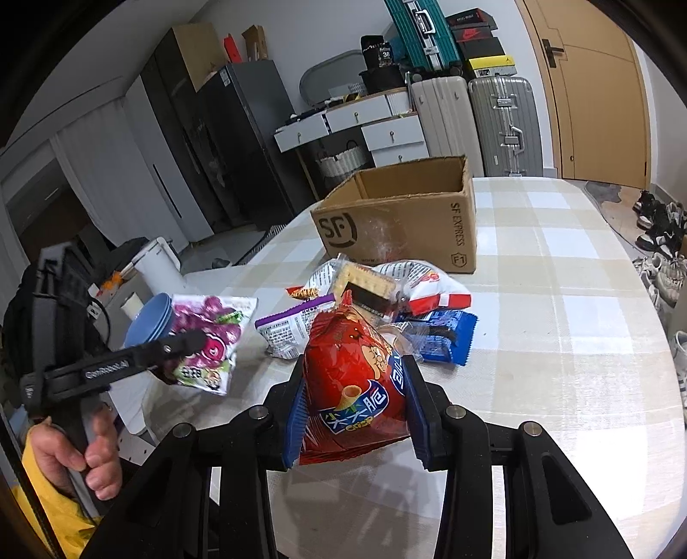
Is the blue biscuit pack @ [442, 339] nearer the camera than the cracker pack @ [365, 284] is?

Yes.

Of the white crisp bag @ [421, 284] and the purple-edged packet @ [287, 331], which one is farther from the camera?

Probably the purple-edged packet.

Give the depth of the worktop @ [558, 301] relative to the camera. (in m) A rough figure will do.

I'd say 0.22 m.

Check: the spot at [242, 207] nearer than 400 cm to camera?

Yes.

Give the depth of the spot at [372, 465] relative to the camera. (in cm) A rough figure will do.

Estimated at 17 cm.

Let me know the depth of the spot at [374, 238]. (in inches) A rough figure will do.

Looks like 13 in.

